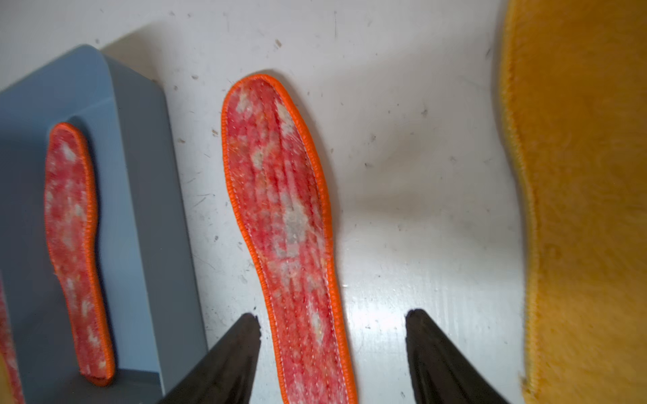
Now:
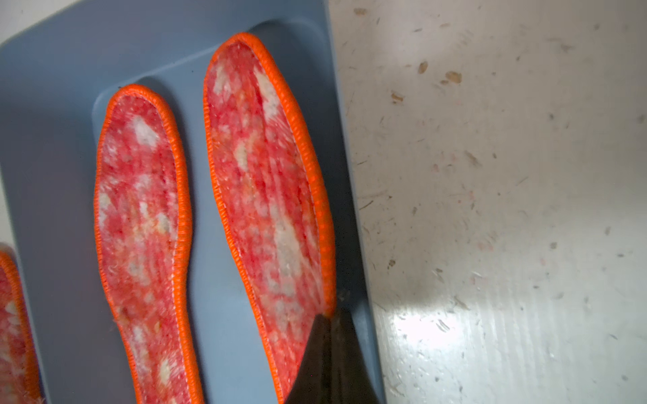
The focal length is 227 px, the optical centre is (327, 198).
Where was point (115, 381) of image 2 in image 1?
[64, 311]
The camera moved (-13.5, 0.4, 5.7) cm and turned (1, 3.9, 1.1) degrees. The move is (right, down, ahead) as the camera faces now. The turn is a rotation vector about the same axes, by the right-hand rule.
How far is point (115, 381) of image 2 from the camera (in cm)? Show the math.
Same point in image 1: (64, 311)
Lens distortion: small, but non-square pixels can throw off triangulation
Depth ≈ 14.3 cm
